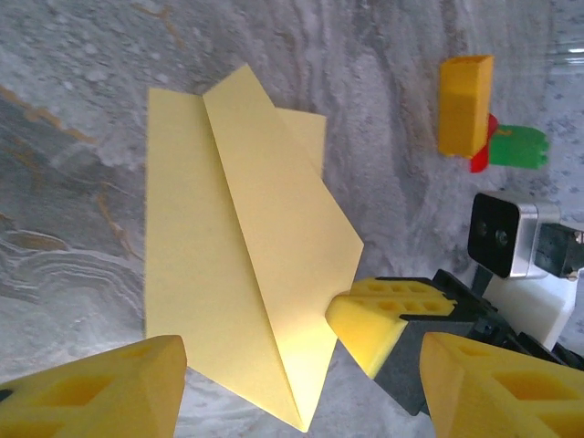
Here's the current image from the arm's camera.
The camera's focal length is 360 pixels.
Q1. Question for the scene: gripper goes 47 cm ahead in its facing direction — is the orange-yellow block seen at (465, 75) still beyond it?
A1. Nope.

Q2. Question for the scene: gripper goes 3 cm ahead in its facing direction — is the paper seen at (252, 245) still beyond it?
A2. Yep.

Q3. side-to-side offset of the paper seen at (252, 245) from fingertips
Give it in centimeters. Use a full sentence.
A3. With respect to the gripper tips, the lateral displacement of the paper seen at (252, 245) is 2.3 cm to the left.

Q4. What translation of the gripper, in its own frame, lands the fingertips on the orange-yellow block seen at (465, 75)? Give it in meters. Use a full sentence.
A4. In the gripper's own frame, the offset from the fingertips to the orange-yellow block seen at (465, 75) is 0.131 m to the right, 0.053 m up and 0.238 m forward.

